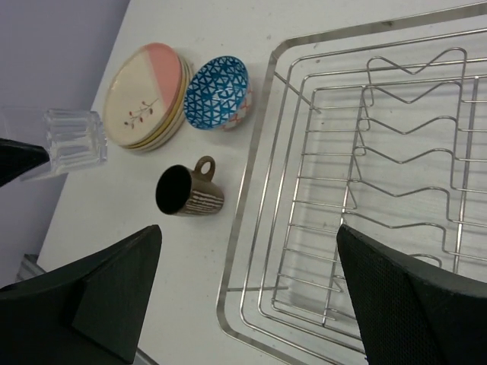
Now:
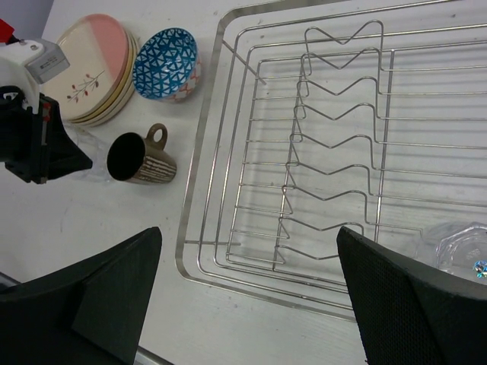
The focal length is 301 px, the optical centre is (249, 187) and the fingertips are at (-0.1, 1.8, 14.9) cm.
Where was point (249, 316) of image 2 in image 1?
out of view
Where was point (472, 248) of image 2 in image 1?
out of view
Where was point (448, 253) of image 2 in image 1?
out of view
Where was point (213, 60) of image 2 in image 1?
[265, 88]
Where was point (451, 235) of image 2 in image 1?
out of view
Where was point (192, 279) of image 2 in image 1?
[233, 335]
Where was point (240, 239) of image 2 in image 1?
[288, 283]
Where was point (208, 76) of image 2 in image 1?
[260, 105]
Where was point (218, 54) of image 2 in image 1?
[269, 83]
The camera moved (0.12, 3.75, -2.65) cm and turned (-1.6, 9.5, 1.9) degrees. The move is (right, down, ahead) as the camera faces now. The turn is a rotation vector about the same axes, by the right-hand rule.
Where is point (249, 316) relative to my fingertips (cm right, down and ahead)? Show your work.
In image 1: out of view, so can't triangulate
Estimated depth: about 37.5 cm
Right of the camera: about -0.1 cm
Down from the camera: about 16.3 cm
Offset = (right, down, depth) - fingertips = (-0.1, 16.3, 37.5) - (-0.1, 1.8, 14.9) = (0.0, 14.5, 22.6) cm
If I closed now, would that point be between the fingertips? no
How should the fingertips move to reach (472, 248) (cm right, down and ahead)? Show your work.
In image 1: out of view, so can't triangulate
Estimated depth: about 20.7 cm
Right of the camera: about 15.6 cm
Down from the camera: about 4.3 cm
Offset = (right, down, depth) - fingertips = (15.6, 4.3, 20.7) - (-0.1, 1.8, 14.9) = (15.7, 2.5, 5.8) cm
If I closed now, would that point be between the fingertips? no
